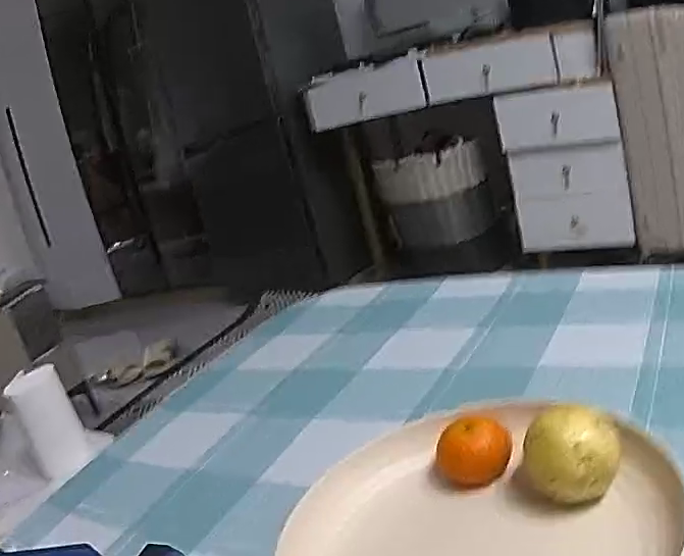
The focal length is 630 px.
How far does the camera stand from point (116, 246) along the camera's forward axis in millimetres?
2939

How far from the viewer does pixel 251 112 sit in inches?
82.41

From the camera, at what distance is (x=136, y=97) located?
2.526 metres

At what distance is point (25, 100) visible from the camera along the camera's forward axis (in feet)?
9.352

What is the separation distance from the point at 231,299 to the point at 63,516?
6.930 feet

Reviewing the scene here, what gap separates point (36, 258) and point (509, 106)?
275.2 centimetres

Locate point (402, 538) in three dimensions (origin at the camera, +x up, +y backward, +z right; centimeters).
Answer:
(-12.9, -29.2, 2.8)

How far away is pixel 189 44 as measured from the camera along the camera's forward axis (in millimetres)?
2137

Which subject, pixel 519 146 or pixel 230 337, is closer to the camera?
pixel 519 146

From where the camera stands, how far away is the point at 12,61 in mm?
2811

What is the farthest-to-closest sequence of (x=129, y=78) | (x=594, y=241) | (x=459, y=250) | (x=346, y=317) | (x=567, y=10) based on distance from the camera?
(x=129, y=78), (x=459, y=250), (x=594, y=241), (x=567, y=10), (x=346, y=317)

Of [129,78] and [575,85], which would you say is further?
[129,78]

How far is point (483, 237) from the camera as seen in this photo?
1.935 m

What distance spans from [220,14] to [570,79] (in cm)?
117.9

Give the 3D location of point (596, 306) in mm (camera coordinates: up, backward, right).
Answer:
(-20, -493, 212)

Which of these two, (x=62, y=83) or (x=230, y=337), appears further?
(x=62, y=83)

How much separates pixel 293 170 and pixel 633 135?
42.86 inches

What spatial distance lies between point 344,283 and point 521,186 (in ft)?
2.472

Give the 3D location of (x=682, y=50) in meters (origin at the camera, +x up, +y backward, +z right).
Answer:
(0.621, -1.363, 0.828)

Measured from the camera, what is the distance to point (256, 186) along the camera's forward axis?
7.225ft

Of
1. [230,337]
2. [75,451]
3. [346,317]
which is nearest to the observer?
[346,317]

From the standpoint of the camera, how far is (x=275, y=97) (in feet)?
6.662

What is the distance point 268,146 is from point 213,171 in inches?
11.74
